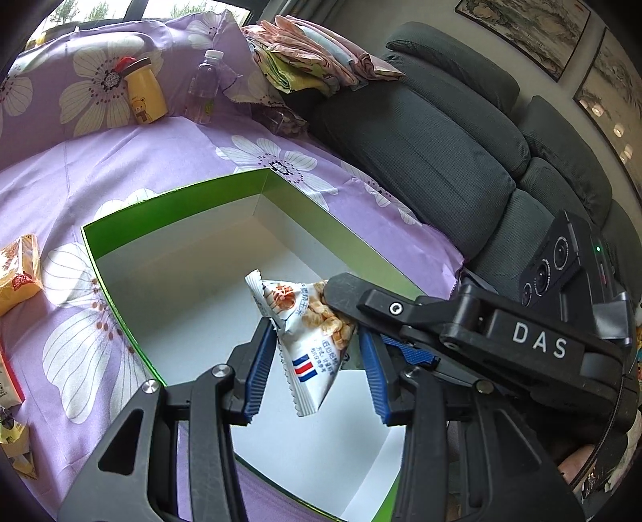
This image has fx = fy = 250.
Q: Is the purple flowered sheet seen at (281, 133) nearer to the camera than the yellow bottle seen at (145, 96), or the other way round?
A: yellow bottle
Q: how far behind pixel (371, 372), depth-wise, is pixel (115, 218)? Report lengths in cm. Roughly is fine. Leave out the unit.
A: 4
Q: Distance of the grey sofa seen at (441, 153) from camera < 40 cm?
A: Nope.
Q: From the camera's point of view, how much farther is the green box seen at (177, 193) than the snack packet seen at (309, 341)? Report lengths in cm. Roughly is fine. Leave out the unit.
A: 6
